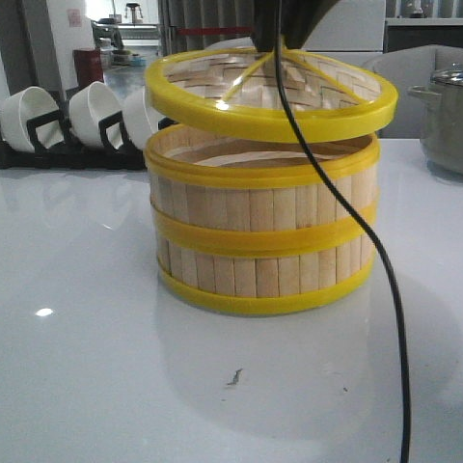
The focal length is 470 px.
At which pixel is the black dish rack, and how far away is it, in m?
(50, 147), 0.845 m
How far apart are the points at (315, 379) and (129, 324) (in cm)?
16.7
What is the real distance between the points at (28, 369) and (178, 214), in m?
0.157
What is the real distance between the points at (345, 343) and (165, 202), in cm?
18.7
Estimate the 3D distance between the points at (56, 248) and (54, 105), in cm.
42.3
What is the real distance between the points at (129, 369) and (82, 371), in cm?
3.3
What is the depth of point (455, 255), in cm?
50.4
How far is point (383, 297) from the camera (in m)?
0.432
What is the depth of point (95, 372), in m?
0.342
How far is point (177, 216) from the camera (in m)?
0.388
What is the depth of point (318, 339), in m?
0.380
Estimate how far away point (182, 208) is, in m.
0.381
